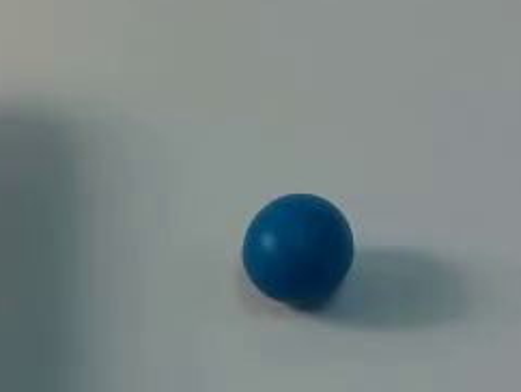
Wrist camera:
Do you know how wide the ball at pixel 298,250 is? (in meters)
0.042
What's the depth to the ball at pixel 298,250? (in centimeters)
48.5
